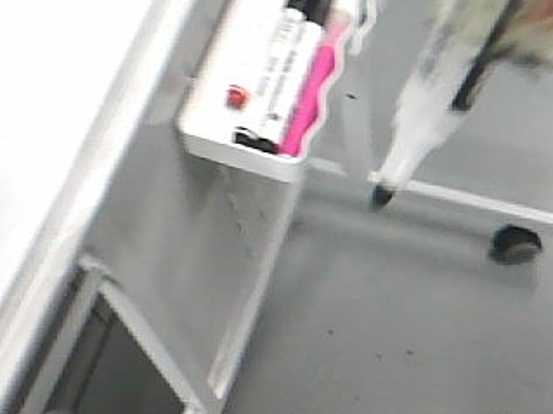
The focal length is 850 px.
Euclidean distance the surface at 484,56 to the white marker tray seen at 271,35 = 41.3 cm.
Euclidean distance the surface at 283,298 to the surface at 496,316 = 29.3 cm.
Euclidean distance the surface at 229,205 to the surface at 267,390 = 52.3 cm.
